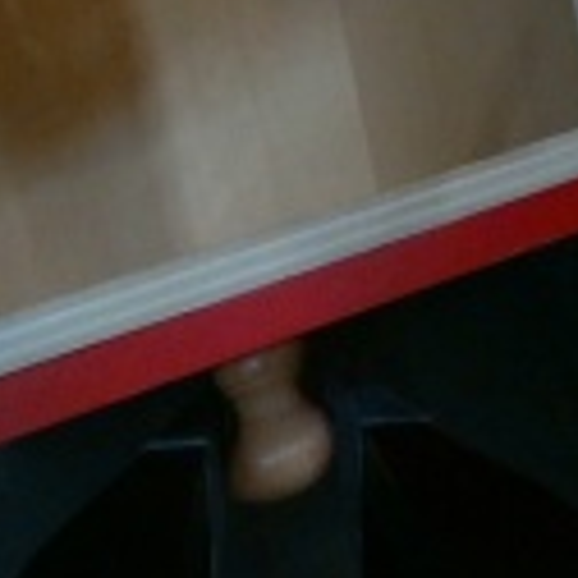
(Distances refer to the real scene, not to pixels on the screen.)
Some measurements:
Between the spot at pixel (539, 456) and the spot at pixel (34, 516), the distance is 13.4 centimeters.
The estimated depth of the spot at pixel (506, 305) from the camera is 20.4 centimeters.
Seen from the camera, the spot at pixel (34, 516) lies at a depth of 16.5 centimeters.
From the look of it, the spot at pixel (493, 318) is 20.3 centimeters from the camera.
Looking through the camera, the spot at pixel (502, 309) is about 20.3 centimeters away.
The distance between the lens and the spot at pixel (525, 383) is 20.2 centimeters.
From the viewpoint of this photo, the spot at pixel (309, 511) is 18.1 centimeters away.
